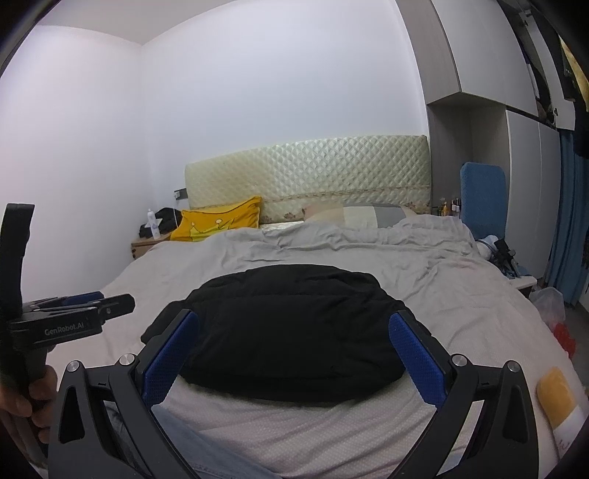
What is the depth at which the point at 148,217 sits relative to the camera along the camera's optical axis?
4.492 feet

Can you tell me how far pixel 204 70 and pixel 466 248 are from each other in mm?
2048

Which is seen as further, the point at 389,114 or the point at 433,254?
the point at 389,114

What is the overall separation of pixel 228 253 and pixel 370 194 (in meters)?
0.945

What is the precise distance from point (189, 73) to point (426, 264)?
2.046m

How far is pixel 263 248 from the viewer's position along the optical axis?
38.44 inches

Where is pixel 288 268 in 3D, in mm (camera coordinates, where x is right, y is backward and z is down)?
(-13, -536, 53)

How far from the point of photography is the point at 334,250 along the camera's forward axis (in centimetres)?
93.4

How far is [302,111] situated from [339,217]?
31.12 inches

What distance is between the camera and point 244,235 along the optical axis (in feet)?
3.402

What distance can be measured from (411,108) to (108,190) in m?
2.240

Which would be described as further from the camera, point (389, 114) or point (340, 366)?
point (389, 114)

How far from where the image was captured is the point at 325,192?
1.418m

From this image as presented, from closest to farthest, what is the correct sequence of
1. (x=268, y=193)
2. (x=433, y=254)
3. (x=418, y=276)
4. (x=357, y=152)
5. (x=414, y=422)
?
(x=414, y=422) < (x=418, y=276) < (x=433, y=254) < (x=357, y=152) < (x=268, y=193)

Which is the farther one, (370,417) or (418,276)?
(418,276)

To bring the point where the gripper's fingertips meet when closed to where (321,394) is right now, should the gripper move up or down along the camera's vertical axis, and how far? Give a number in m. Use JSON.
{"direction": "down", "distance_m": 0.191}

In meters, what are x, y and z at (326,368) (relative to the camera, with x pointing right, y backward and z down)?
(0.051, -0.311, 0.189)

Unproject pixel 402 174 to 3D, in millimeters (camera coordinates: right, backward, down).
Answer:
(700, -1280, -461)

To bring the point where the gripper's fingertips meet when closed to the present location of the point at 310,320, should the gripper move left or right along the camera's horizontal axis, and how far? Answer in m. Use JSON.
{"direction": "right", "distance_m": 0.027}

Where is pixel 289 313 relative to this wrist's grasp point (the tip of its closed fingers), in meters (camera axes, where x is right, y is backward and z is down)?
(-0.009, -0.252, 0.080)

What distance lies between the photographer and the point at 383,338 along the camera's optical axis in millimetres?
331

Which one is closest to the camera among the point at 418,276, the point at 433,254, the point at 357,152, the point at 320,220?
the point at 418,276

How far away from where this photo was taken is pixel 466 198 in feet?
2.925

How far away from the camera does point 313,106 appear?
129.9cm

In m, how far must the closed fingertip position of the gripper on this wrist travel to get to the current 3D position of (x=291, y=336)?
0.248

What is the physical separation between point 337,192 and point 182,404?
1.355 m

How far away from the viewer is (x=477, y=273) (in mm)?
582
